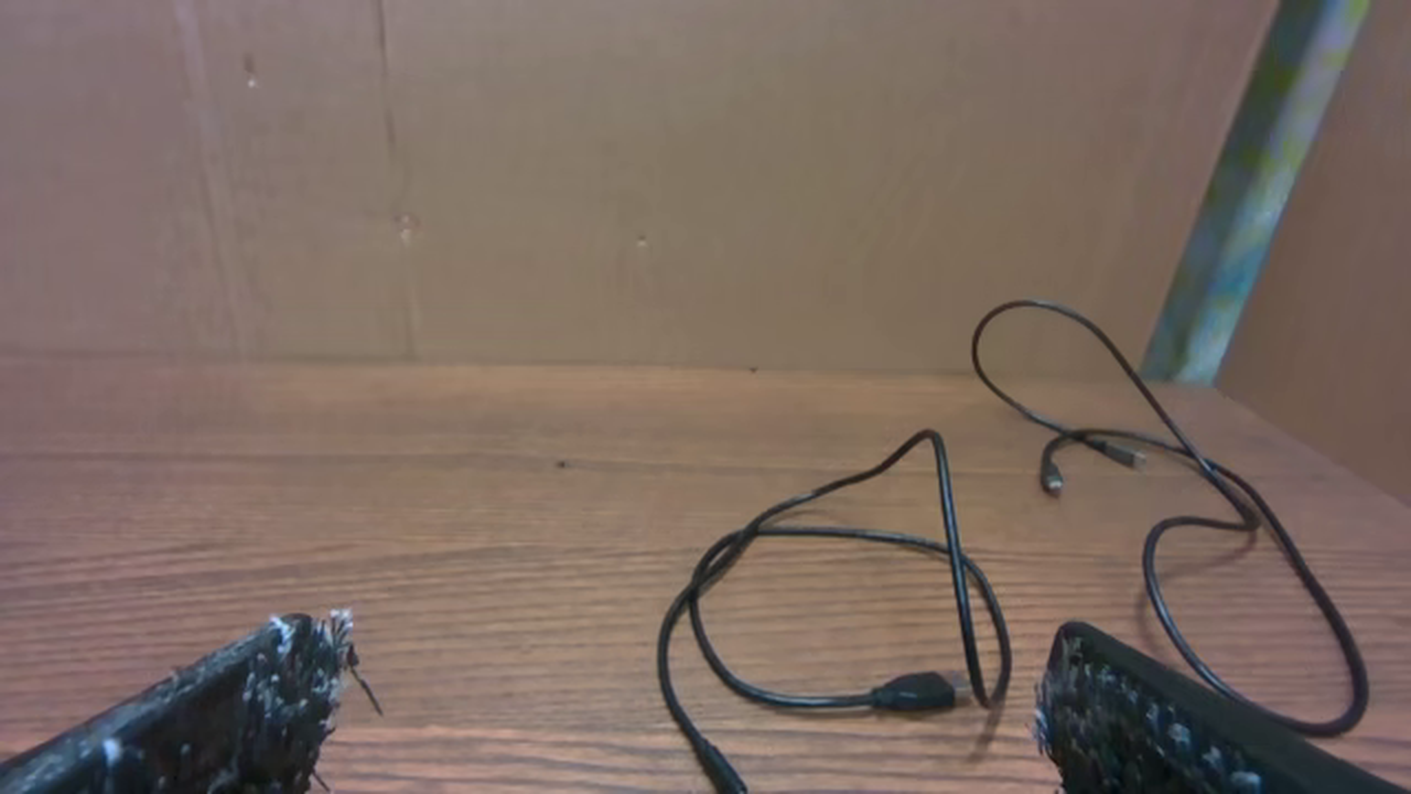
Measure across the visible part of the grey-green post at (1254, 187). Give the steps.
Physical size ≈ 6.4 cm
Edges: (1216, 172), (1286, 200)
Apparent size = √((1286 − 1216)² + (200 − 172)²) = 75 px
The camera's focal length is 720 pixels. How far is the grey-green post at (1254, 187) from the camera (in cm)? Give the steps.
Distance = focal length × physical size / apparent size = 720 × 6.4 / 75 = 61.4 cm
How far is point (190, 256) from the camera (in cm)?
57.6
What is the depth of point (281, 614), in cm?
34.3
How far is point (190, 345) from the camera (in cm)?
60.5
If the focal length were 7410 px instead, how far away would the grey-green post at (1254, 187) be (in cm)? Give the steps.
Distance = focal length × physical size / apparent size = 7410 × 6.4 / 75 = 632.3 cm
